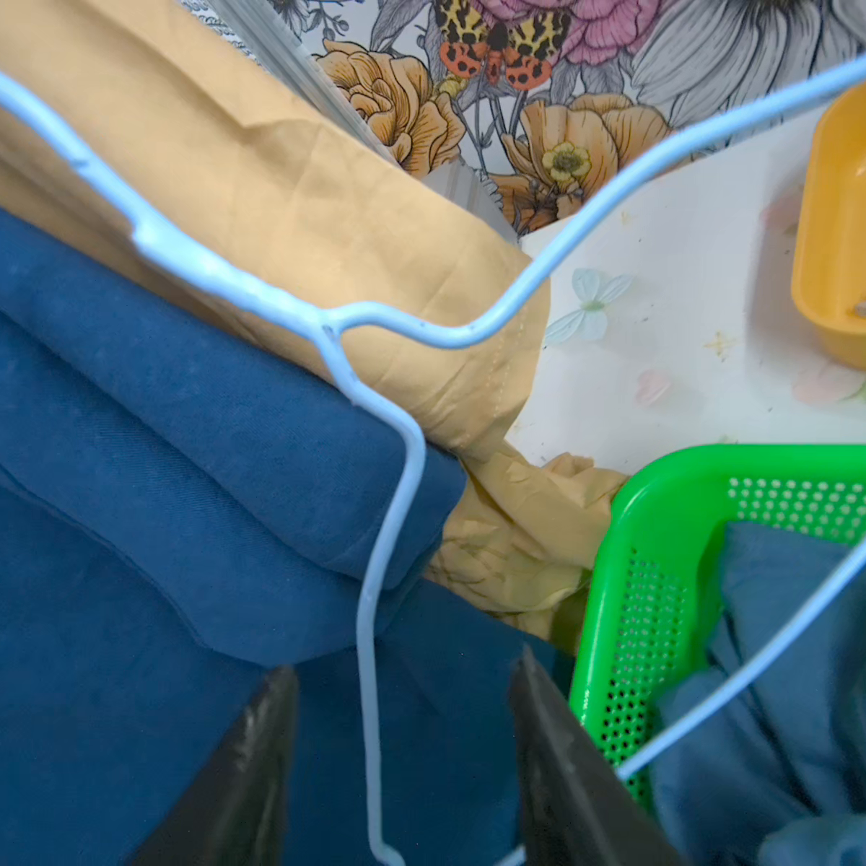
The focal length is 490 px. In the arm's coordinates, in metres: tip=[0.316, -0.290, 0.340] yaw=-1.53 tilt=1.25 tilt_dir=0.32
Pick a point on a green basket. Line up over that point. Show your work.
Green basket: pixel (700, 488)
Spot straight below the gripper: (752, 784)
Error right in the picture: about 0.035 m, ignoring height (the point only appears left of the landing spot because of the viewpoint)
Error up in the picture: about 0.151 m
Picture right, in the arm's axes = (cos(yaw), sin(yaw)) = (cos(-1.53), sin(-1.53)) = (0.041, -0.999)
Picture up, in the arm's axes = (-sin(yaw), cos(yaw)) = (0.999, 0.041)
Move = error right * picture right + error up * picture up = 0.035 * (0.041, -0.999) + 0.151 * (0.999, 0.041) = (0.152, -0.029) m
Target = tip + move = (0.316, -0.290) + (0.152, -0.029) = (0.468, -0.319) m
Length of the move = sqrt(0.152^2 + (-0.029)^2) = 0.155 m
Lined up already (within 0.02 m)? 0.155 >= 0.02, so no
